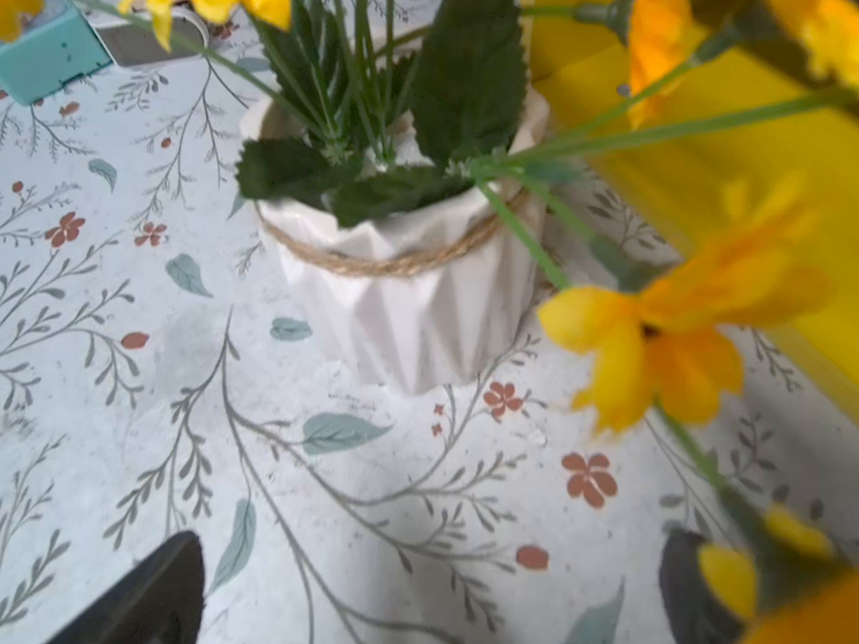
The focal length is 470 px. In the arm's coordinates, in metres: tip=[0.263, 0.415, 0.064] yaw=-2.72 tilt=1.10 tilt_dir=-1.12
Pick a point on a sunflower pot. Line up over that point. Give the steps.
Sunflower pot: at (411, 288)
Where the gripper would land: (456, 594)
Gap right in the picture: about -0.008 m
Gap up in the picture: about 0.058 m
Picture right, in the arm's axes = (cos(yaw), sin(yaw)) = (cos(-2.72), sin(-2.72)) = (-0.912, -0.409)
Picture up, in the arm's axes = (-sin(yaw), cos(yaw)) = (0.409, -0.912)
Move = gap right * picture right + gap up * picture up = -0.008 * (-0.912, -0.409) + 0.058 * (0.409, -0.912) = (0.031, -0.050) m
Goal = tip + move = (0.263, 0.415) + (0.031, -0.050) = (0.294, 0.365) m
Length of the move = sqrt(0.031^2 + (-0.050)^2) = 0.059 m
Lined up before the move (within 0.02 m)? 0.059 >= 0.02, so no
